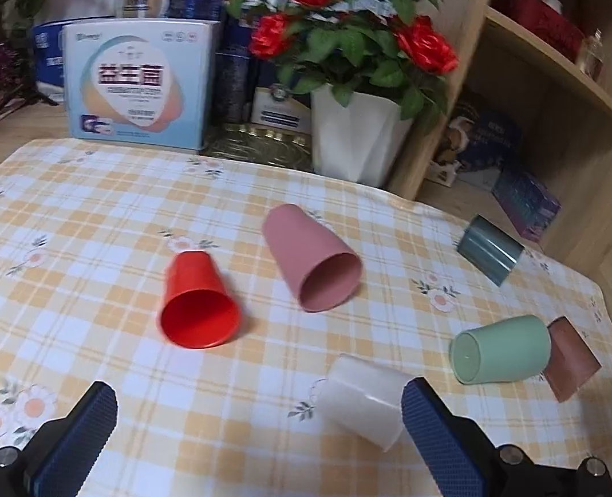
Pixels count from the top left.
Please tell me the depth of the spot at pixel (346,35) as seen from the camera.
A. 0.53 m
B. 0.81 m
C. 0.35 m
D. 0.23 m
C. 0.35 m
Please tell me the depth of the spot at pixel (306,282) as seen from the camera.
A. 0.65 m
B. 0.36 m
B. 0.36 m
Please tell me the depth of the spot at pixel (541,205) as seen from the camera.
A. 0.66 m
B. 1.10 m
A. 0.66 m
